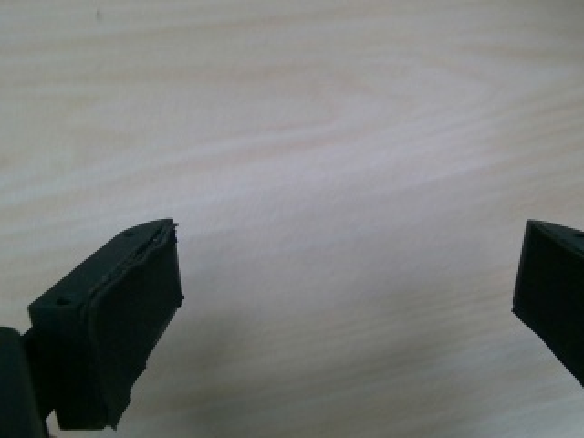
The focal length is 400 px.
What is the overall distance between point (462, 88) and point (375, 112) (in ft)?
0.133

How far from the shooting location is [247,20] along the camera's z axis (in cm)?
17.1

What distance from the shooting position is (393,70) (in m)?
0.163

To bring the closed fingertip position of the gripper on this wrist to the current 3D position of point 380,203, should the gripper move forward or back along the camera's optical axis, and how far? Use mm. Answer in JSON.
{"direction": "forward", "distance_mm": 27}

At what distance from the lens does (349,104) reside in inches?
6.12

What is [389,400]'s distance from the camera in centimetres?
11.5

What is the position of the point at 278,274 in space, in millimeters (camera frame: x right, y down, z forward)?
(-4, 18, 129)

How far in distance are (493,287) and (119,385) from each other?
0.112m

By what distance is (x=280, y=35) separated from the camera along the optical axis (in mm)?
168

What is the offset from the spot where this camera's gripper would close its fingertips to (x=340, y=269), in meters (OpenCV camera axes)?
(0.000, 0.010, 0.018)

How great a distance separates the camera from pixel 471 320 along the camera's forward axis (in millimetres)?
123

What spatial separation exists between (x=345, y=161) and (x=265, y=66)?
0.176 feet

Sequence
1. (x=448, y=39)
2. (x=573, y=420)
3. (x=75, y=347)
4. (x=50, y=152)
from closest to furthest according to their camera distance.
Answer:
(x=75, y=347)
(x=573, y=420)
(x=50, y=152)
(x=448, y=39)

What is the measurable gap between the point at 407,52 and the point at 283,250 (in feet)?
0.342

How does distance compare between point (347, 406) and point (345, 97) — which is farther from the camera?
point (345, 97)

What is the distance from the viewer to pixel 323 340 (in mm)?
121

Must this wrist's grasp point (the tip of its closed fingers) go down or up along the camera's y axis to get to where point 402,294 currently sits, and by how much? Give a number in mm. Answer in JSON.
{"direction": "down", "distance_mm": 18}

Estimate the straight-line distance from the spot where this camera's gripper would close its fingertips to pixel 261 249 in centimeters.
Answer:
3.3

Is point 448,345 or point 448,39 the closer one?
point 448,345

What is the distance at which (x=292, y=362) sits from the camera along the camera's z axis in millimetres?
119

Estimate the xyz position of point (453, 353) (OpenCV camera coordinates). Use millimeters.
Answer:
(50, 41, 119)

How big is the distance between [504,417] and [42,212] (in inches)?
6.28

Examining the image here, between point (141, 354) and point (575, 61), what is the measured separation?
0.205m

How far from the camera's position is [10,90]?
155mm

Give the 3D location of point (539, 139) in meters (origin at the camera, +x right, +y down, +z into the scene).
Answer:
(0.098, -0.031, 0.151)

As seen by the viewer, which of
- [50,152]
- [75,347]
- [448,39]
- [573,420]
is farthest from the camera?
[448,39]
